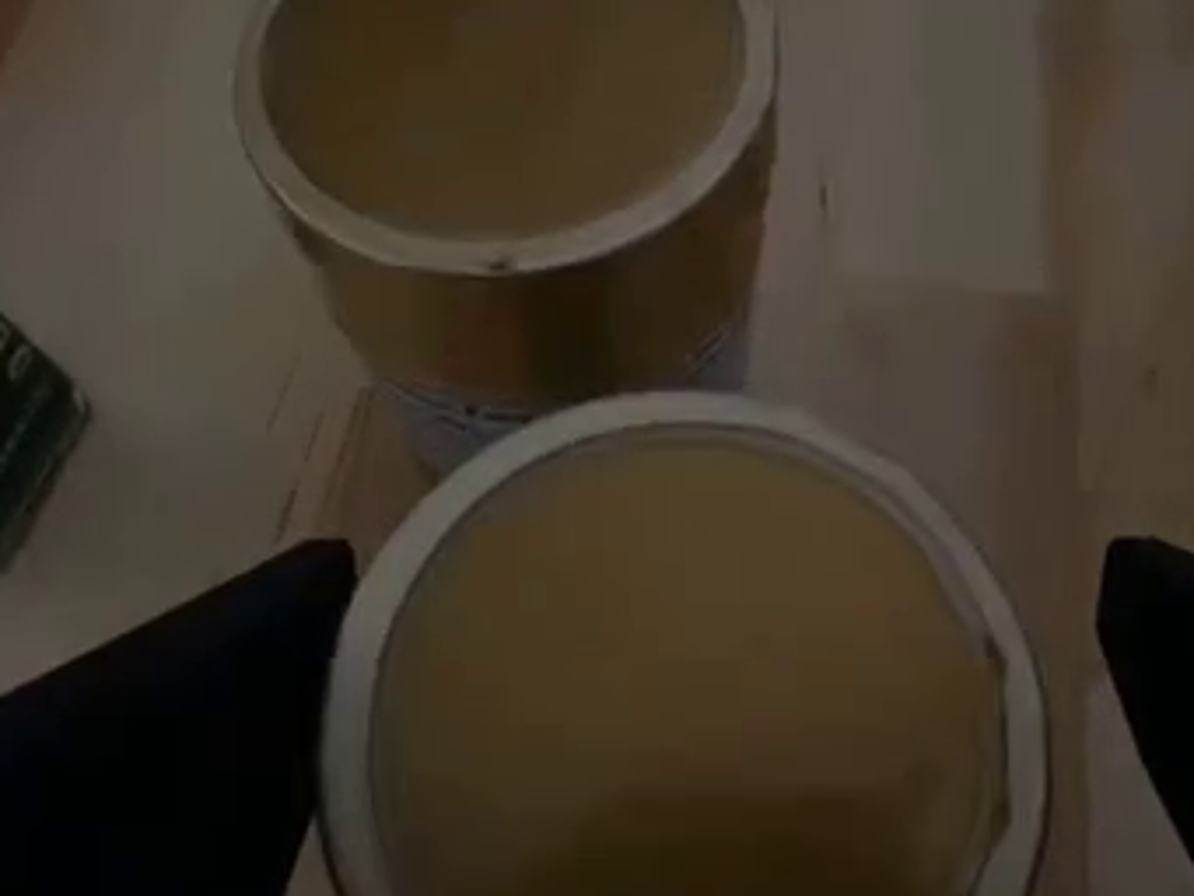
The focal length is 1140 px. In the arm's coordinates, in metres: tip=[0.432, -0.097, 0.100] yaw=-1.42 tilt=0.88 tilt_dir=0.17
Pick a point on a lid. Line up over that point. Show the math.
Lid: at (688, 705)
Going straight down, the gripper lands at: (742, 599)
Offset right in the picture ≈ -0.005 m
Offset up in the picture ≈ -0.014 m
Picture right, in the arm's axes = (cos(yaw), sin(yaw)) = (cos(-1.42), sin(-1.42)) = (0.150, -0.989)
Picture up, in the arm's axes = (-sin(yaw), cos(yaw)) = (0.989, 0.150)
Move = offset right × picture right + offset up × picture up = -0.005 × (0.150, -0.989) + (-0.014) × (0.989, 0.150) = (-0.015, 0.003) m
New position = tip + move = (0.432, -0.097) + (-0.015, 0.003) = (0.417, -0.094) m
Length of the move = √((-0.015)² + 0.003²) = 0.015 m
Lined up before the move (within 0.02 m)? 0.015 < 0.02, so yes
